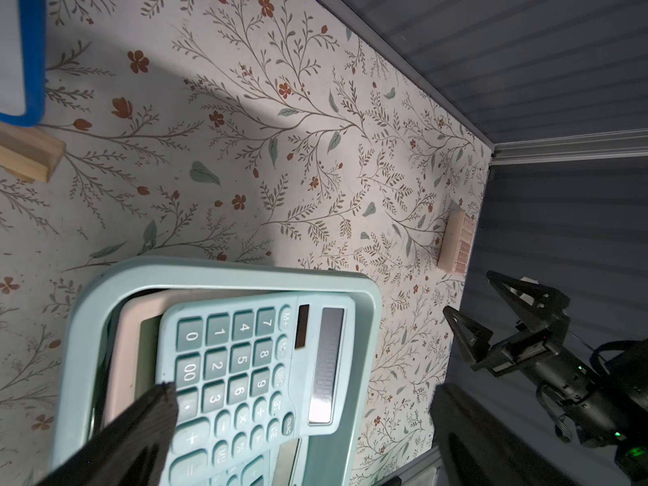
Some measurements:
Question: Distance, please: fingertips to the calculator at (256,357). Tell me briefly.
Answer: Around 10.2 centimeters, I'd say.

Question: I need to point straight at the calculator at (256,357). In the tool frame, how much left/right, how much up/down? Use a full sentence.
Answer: It's 3.0 centimeters to the left and 6.4 centimeters down in the gripper's frame.

